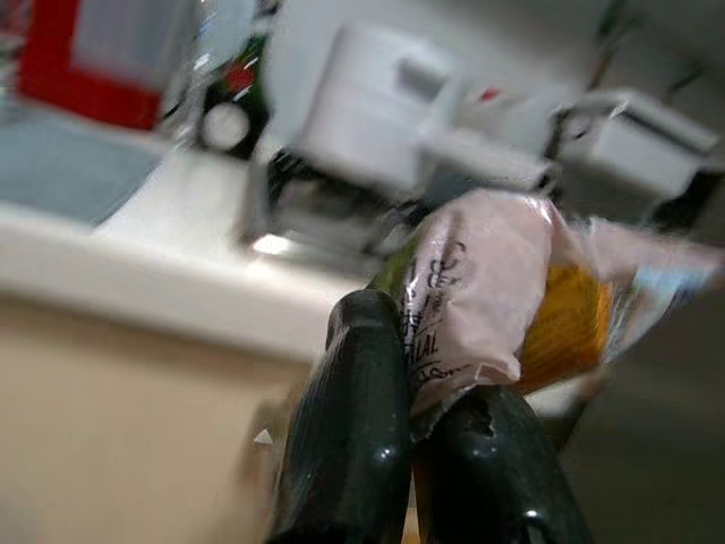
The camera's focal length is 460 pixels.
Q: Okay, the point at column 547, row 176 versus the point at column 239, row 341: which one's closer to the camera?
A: The point at column 239, row 341
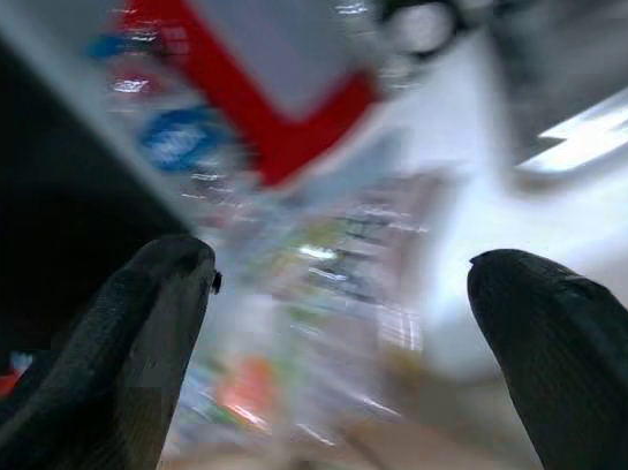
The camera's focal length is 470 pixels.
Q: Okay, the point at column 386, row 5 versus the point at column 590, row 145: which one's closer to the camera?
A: The point at column 590, row 145
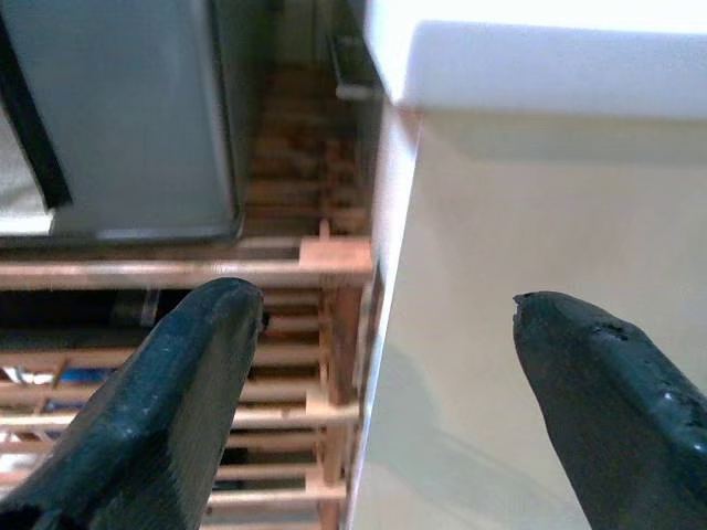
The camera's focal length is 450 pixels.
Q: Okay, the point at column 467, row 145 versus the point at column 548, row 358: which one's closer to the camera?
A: The point at column 548, row 358
